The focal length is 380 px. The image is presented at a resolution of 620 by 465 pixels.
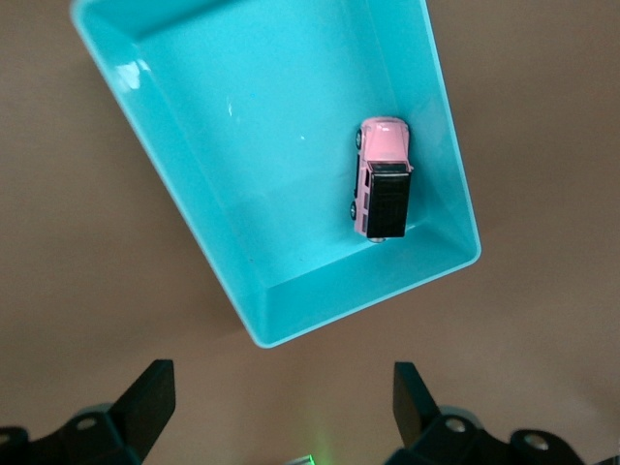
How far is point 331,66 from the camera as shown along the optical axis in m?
0.382

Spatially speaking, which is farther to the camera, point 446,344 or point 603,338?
point 603,338

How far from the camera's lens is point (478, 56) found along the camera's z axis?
1.309 feet

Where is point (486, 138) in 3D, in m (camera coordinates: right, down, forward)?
(0.203, -0.112, 0.433)

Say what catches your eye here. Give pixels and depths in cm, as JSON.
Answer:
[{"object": "jeep", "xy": [382, 179], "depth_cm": 37.6}]

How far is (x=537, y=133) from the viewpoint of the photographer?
0.440 m

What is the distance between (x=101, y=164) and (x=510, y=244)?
495mm

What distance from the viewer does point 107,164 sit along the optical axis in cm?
38.3

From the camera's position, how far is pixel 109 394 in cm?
48.0

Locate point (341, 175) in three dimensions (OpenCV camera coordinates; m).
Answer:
(0.033, -0.066, 0.424)

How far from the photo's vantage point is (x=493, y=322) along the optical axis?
1.739 feet

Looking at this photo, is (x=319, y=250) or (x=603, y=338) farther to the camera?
(x=603, y=338)

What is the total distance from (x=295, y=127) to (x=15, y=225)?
0.314 metres

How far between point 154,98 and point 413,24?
24.0 centimetres

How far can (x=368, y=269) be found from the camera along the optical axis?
0.413 m

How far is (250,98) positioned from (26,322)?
14.29 inches

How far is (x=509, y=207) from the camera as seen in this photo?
0.469m

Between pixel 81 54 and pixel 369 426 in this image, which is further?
pixel 369 426
